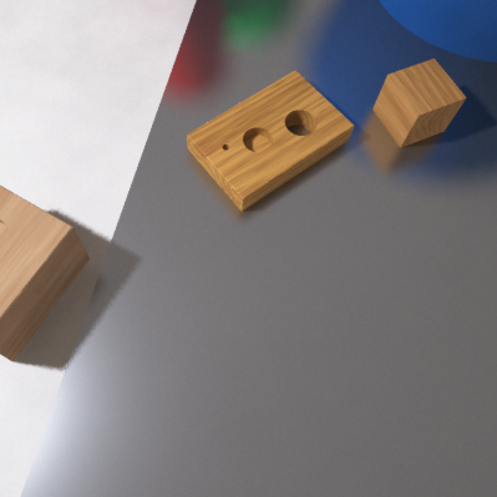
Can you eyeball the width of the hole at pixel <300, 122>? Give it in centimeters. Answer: 1.9 cm
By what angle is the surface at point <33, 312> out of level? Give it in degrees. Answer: 90°
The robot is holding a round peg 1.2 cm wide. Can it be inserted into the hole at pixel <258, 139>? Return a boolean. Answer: True
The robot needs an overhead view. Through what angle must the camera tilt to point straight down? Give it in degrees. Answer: 23°
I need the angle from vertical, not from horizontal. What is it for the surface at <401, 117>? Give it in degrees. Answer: 0°
